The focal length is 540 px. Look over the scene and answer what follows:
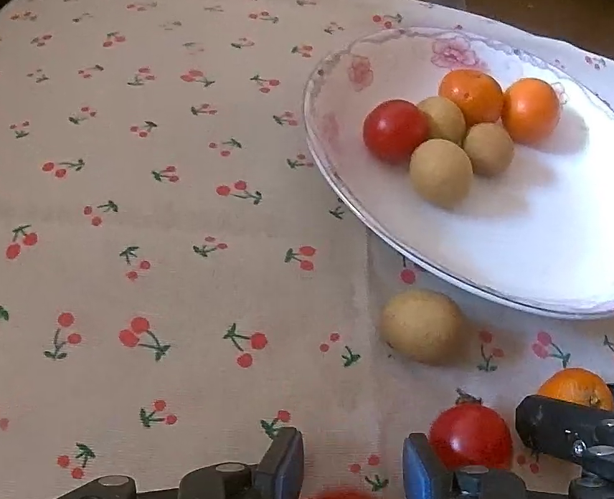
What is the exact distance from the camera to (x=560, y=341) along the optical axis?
0.672 feet

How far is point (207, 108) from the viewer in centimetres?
25.6

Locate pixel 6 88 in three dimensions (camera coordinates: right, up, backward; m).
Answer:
(-0.160, 0.090, -0.248)

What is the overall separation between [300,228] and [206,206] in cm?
3.9

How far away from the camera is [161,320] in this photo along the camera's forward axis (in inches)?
7.32

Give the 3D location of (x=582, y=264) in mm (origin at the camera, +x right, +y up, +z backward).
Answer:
(123, -4, -220)

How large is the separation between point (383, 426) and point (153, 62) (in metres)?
0.219

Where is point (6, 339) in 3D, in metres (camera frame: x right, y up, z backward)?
(-0.109, -0.028, -0.171)

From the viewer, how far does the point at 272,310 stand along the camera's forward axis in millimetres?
195

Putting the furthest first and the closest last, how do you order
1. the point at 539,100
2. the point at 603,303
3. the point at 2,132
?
the point at 539,100
the point at 2,132
the point at 603,303

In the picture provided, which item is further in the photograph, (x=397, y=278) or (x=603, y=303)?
(x=397, y=278)

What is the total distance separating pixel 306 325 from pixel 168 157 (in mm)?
100

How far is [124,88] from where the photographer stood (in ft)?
0.846

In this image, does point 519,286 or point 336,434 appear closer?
point 336,434

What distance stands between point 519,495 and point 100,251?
6.68 inches

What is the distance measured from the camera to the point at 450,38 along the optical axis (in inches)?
10.90

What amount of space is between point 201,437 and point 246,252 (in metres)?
0.074

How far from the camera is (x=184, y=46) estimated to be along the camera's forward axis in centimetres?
28.7

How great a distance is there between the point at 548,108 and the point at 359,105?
0.317 feet

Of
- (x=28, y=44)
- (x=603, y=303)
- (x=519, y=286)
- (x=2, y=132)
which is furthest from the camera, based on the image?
(x=28, y=44)

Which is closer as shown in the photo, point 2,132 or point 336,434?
point 336,434

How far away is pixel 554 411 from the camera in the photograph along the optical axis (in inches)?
6.19

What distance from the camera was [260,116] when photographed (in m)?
0.257
